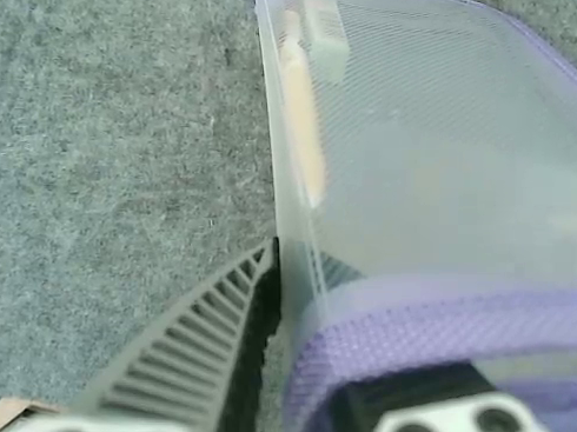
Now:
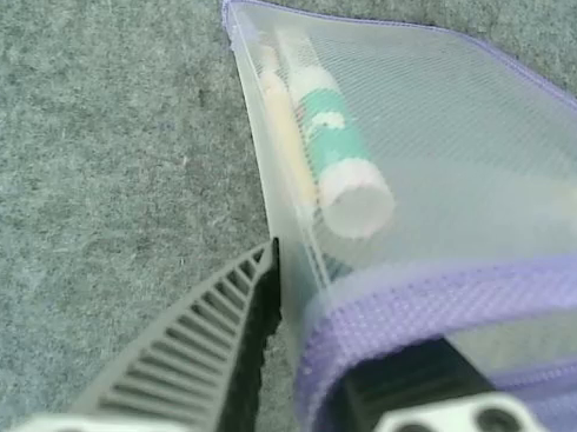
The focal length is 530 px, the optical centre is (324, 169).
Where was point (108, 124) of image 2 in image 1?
[135, 84]
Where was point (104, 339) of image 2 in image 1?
[137, 298]
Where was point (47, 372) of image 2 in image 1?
[83, 329]
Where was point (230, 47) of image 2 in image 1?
[254, 9]
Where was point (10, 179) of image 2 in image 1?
[40, 141]
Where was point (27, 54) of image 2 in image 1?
[52, 14]
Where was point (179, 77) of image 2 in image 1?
[205, 35]
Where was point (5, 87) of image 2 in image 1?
[32, 48]
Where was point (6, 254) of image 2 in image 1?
[39, 215]
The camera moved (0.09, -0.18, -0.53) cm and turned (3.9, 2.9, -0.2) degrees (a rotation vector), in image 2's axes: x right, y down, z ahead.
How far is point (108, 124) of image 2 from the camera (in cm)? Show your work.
Same point in image 1: (135, 84)
Lens distortion: small
Corrected for the turn = (135, 84) rotated by (-3.9, -2.9, 0.2) degrees = (106, 119)
Parallax in y = 119 - 124 = -5 px, too small to triangulate
Depth ≈ 24.9 cm
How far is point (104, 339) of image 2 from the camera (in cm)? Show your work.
Same point in image 1: (137, 298)
Lens distortion: small
Corrected for the turn = (137, 298) rotated by (-3.9, -2.9, 0.2) degrees = (102, 339)
Parallax in x = 102 - 104 = -2 px, too small to triangulate
Depth ≈ 24.8 cm
